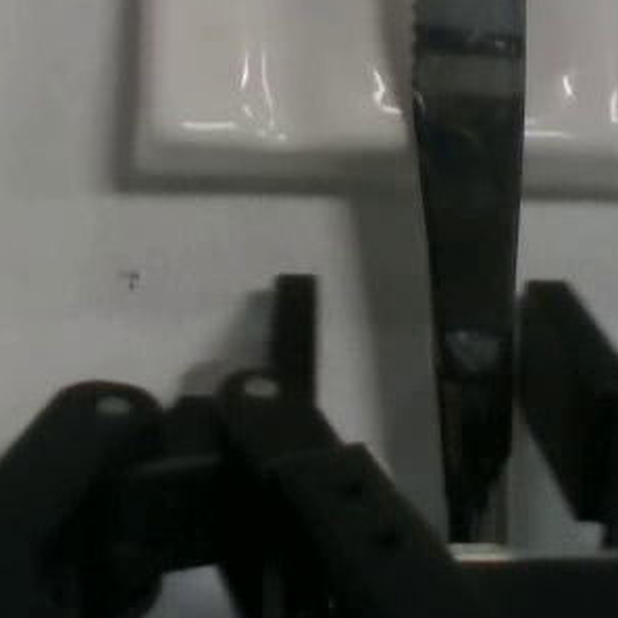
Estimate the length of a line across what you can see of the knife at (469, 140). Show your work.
Actual span ≈ 1.6 cm
Opposite edges: (417, 140), (523, 140)
Apparent span = 523 - 417 = 106 px
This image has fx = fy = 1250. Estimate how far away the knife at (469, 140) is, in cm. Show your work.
Distance = focal length · actual span / apparent span = 1250 · 1.6 / 106 = 18.9 cm
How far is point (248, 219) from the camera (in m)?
0.21
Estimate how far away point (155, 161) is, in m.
0.21
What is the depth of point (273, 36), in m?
0.20
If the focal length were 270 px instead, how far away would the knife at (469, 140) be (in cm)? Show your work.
Distance = focal length · actual span / apparent span = 270 · 1.6 / 106 = 4.1 cm
